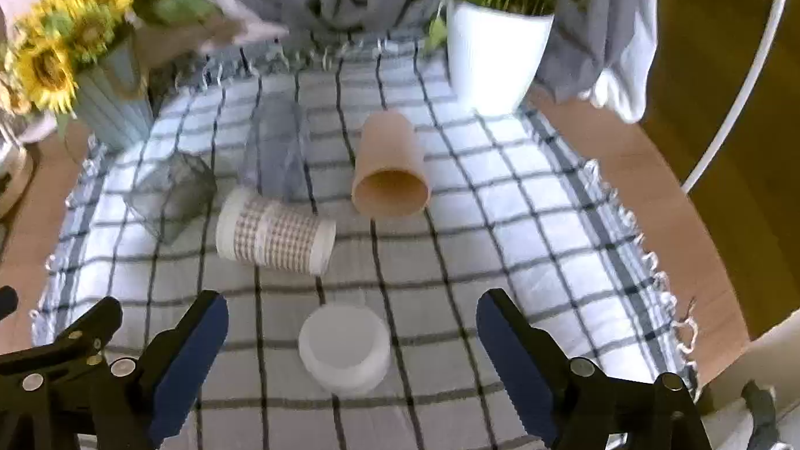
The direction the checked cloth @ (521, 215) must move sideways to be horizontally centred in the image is left.
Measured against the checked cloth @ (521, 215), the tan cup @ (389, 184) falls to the left in the image.
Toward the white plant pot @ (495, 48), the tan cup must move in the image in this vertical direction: up.
